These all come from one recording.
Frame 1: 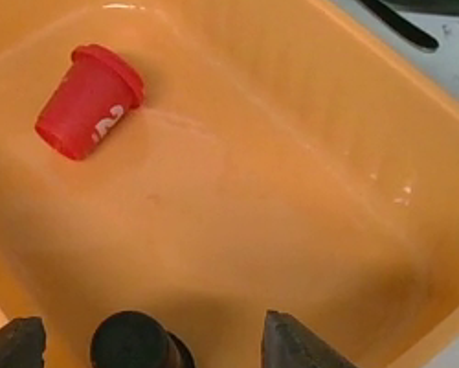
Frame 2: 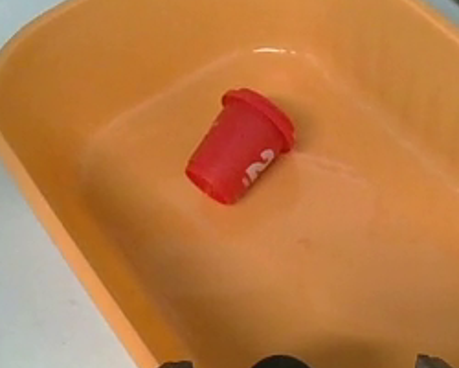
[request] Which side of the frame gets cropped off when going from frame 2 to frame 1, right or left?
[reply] left
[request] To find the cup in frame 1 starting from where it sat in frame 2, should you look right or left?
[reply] left
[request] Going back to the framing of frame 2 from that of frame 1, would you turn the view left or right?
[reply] left
